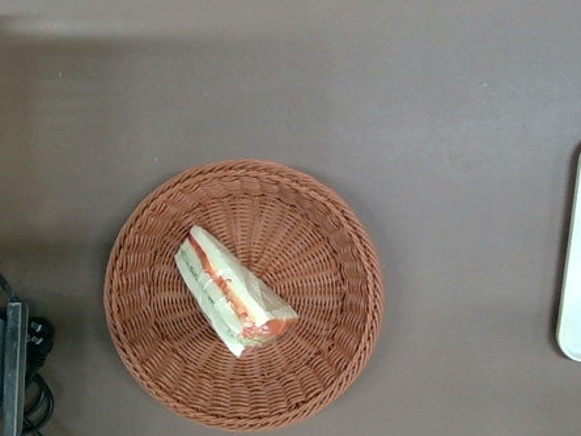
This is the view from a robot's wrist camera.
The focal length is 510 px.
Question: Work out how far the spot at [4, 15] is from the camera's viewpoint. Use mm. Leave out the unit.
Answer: 547

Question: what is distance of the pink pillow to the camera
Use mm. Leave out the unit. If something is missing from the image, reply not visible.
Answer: not visible

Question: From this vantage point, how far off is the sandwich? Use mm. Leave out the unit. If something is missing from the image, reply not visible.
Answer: 479

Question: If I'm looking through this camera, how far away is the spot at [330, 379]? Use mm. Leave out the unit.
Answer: 551

